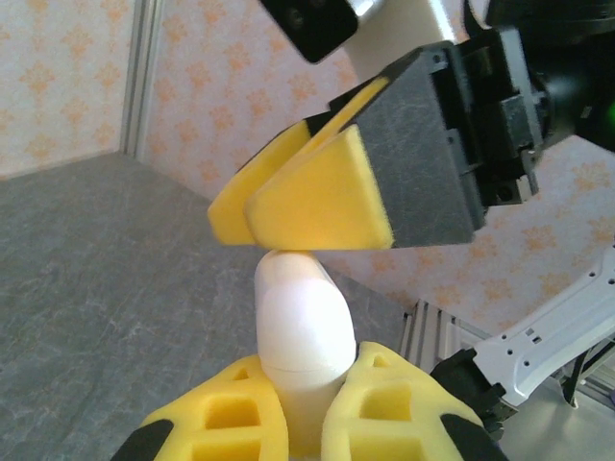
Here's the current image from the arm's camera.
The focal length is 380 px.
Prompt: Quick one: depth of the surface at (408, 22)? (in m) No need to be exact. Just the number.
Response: 0.15

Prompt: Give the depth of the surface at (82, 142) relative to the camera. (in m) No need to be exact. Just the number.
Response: 0.76

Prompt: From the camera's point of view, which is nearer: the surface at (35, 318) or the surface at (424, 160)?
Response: surface at (424, 160)

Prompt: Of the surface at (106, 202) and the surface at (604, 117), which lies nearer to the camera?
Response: surface at (604, 117)

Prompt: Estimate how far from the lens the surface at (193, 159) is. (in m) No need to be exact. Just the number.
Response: 0.84

